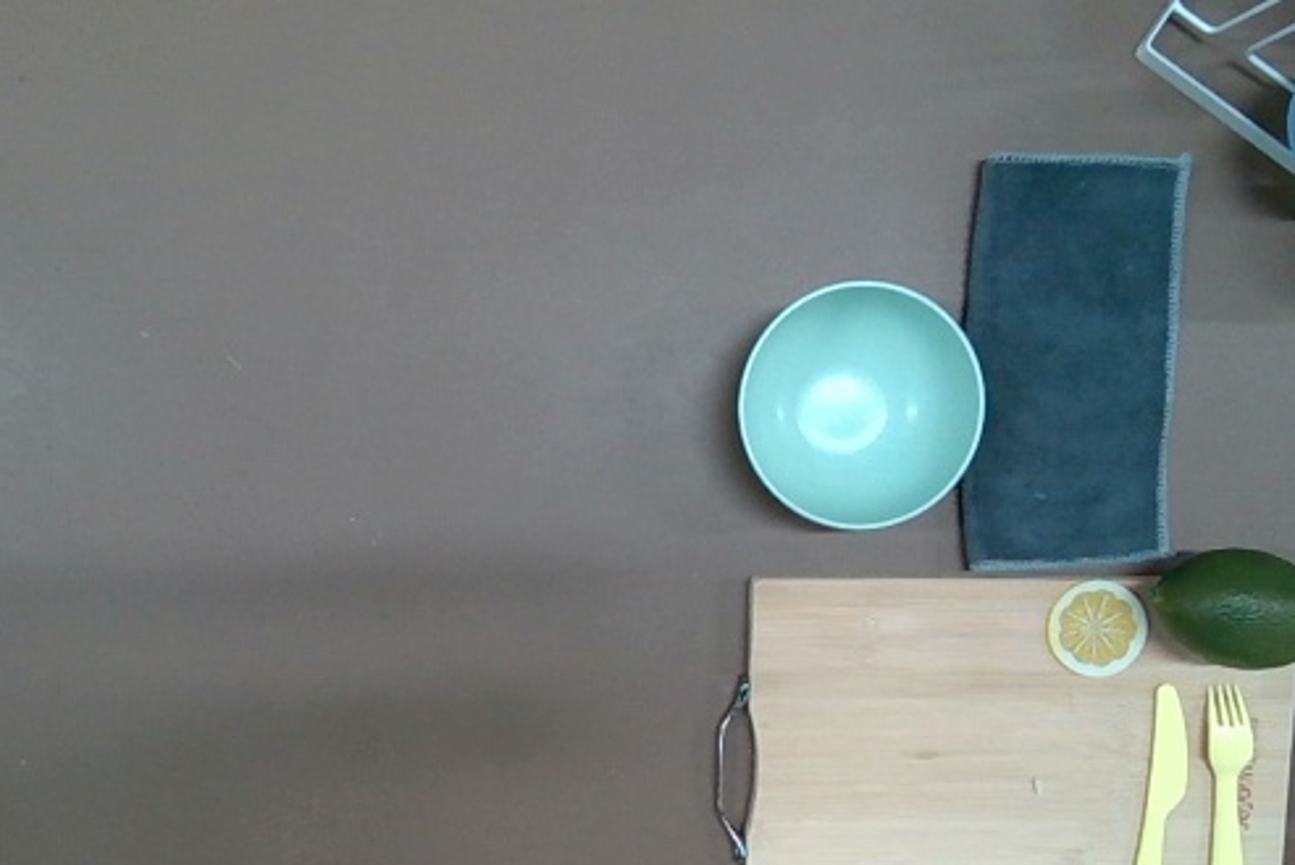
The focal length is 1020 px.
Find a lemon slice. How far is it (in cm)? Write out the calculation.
Location: (1094, 629)
Edges: (1097, 579), (1097, 677)
Apparent span = 677 - 579 = 98 px
True span ~ 5.8 cm
Depth = focal length * true span / apparent span = 1020 * 5.8 / 98 = 60.4 cm
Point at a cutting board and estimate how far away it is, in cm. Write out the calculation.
Location: (949, 779)
Edges: (754, 764), (1287, 772)
Apparent span = sqrt((1287 - 754)**2 + (772 - 764)**2) = 533 px
True span ~ 32.5 cm
Depth = focal length * true span / apparent span = 1020 * 32.5 / 533 = 62.2 cm
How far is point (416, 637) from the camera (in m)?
0.618
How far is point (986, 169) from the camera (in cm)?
58.3
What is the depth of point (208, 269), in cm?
59.5
